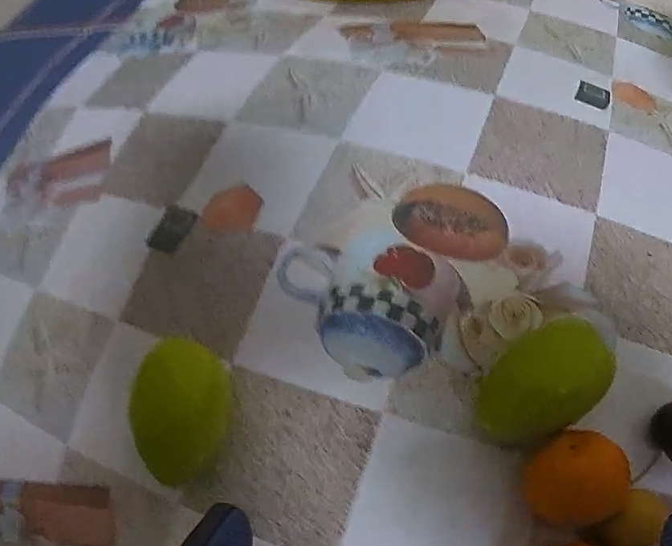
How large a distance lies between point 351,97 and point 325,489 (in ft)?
0.662

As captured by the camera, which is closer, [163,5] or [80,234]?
[80,234]

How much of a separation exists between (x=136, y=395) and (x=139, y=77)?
0.240 m

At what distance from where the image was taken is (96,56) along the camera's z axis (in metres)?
0.340

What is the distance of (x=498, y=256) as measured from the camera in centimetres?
20.9

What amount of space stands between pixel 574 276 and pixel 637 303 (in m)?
0.032

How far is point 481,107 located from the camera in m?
0.254

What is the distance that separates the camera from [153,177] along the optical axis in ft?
0.846

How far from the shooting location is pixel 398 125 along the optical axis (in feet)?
0.826

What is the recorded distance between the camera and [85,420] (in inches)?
7.75

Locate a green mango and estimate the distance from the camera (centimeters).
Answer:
(544,378), 14.9 centimeters

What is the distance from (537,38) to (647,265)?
18.3 centimetres

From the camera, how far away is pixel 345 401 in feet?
0.612

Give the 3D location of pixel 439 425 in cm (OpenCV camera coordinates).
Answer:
(3.8, 5.8, 17.7)

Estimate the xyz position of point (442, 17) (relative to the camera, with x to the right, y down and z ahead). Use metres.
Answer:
(0.063, -0.181, 0.307)

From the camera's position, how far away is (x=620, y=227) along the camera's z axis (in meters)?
0.209

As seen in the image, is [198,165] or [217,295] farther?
[198,165]

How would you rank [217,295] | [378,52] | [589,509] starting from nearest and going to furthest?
1. [589,509]
2. [217,295]
3. [378,52]
